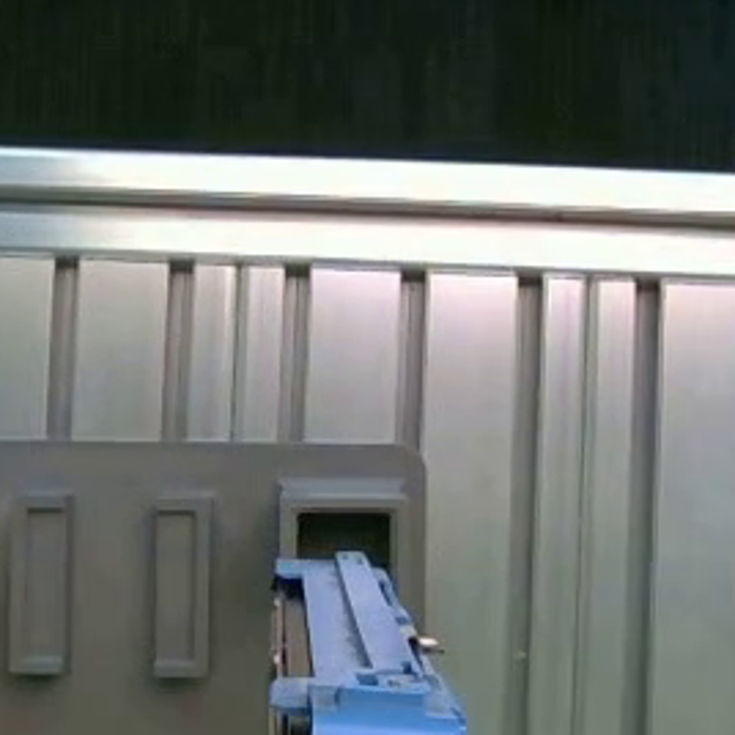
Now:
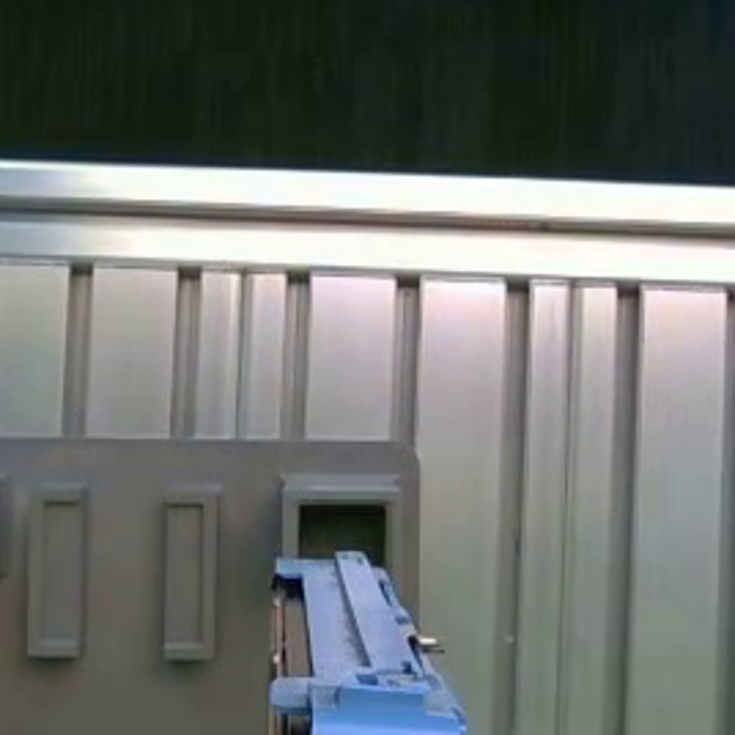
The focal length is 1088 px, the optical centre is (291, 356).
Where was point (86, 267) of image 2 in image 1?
[72, 260]
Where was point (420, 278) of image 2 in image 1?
[427, 271]
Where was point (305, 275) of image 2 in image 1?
[305, 268]
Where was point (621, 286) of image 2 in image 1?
[639, 280]
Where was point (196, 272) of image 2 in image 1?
[188, 265]
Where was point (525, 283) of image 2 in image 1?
[538, 277]
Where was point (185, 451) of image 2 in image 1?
[176, 454]
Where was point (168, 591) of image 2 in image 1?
[159, 604]
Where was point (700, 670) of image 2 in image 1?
[724, 687]
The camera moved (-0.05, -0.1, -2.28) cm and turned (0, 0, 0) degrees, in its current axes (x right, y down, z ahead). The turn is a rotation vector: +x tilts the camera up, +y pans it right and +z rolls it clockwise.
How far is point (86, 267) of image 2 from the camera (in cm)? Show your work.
Same point in image 1: (72, 260)
Lens distortion: small
With the camera's turn undone = (72, 260) rotated by (0, 0, 0) degrees = (72, 260)
Parallax in x = 72 − 86 = -14 px
Pixels from centre = 72 − 291 = -219 px
Depth = (focal length × move right − pixels from centre × move ahead) / parallax = (1088 × (-0.05) − (-219) × (-2.28)) / (-14) = (-54.4 − 499.32) / (-14) = -553.72 / (-14) = 39.6 cm
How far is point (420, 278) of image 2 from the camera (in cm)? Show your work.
Same point in image 1: (427, 271)
Lens distortion: small
With the camera's turn undone = (427, 271) rotated by (0, 0, 0) degrees = (427, 271)
Parallax in x = 427 − 420 = 7 px, too small to triangulate
Depth by eye ≈ 39.5 cm
